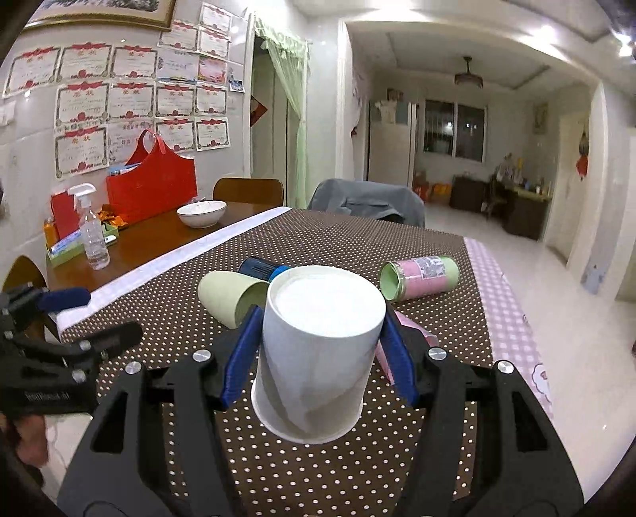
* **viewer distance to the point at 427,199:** 4.43 meters.
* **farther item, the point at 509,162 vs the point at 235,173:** The point at 509,162.
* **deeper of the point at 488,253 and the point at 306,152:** The point at 306,152.
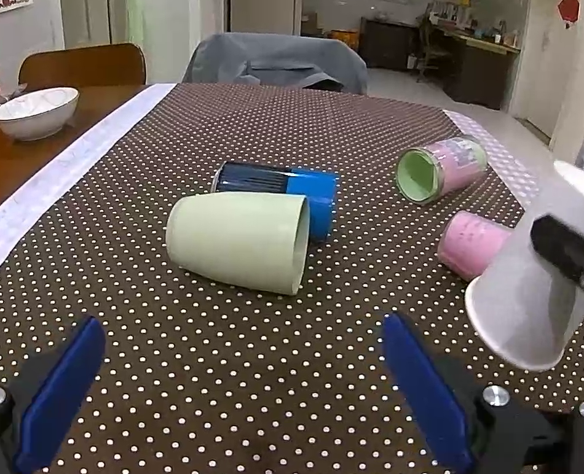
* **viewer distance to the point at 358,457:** 0.20 meters.
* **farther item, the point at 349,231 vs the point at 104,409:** The point at 349,231.
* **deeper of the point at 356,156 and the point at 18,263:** The point at 356,156.
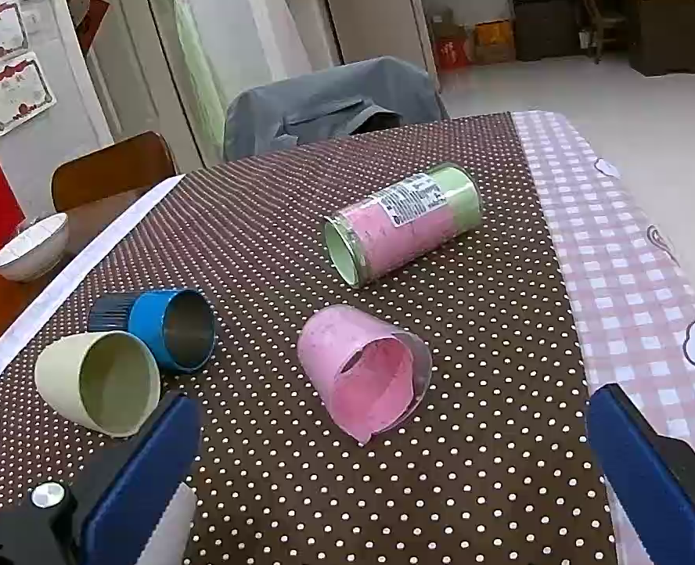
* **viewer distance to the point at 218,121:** 2.40 meters.
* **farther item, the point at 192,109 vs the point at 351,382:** The point at 192,109.
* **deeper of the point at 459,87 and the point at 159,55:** The point at 459,87.
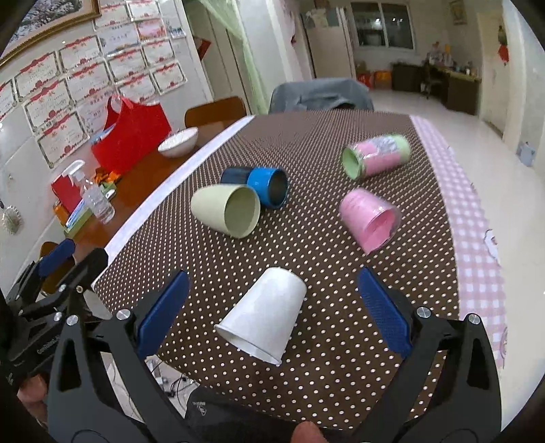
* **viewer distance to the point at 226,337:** 0.19 meters.
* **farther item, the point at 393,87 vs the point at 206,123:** The point at 393,87.
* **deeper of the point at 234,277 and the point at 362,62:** The point at 362,62.
